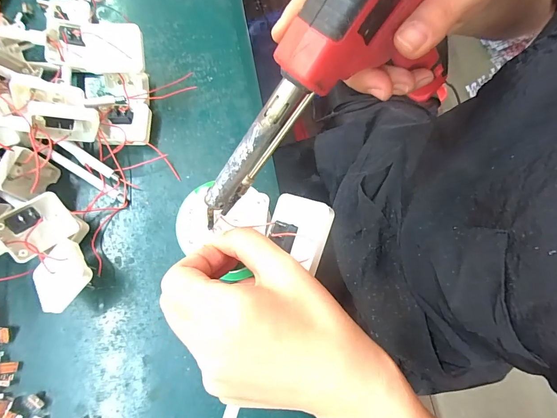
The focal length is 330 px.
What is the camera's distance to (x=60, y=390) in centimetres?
24.7

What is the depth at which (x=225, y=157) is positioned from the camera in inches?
12.31

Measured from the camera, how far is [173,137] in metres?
0.318

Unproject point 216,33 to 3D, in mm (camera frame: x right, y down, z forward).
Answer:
(-68, -191, 356)

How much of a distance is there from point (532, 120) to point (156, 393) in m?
0.324

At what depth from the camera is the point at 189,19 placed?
0.359 metres

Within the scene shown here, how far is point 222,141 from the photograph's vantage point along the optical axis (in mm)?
318

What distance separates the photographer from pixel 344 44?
0.147m

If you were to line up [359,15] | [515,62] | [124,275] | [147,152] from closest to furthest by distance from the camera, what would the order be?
[359,15]
[515,62]
[124,275]
[147,152]

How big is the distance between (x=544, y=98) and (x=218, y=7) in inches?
12.83

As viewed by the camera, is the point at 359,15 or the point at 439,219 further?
the point at 439,219

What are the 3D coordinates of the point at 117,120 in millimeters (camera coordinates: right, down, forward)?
(-152, -84, 309)

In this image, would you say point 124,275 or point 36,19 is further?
point 36,19

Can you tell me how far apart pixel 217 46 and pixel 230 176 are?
0.231 meters

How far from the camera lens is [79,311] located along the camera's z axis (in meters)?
0.266

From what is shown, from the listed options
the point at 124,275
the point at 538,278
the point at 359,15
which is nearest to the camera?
the point at 359,15

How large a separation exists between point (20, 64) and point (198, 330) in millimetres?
321

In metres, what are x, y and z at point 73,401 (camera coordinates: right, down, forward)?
(-0.153, 0.144, 0.244)

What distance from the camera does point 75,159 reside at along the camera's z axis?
0.291 metres

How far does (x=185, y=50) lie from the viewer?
34.8cm

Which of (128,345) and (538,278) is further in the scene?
(128,345)

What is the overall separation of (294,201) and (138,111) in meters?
0.196

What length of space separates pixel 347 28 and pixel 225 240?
12.4cm
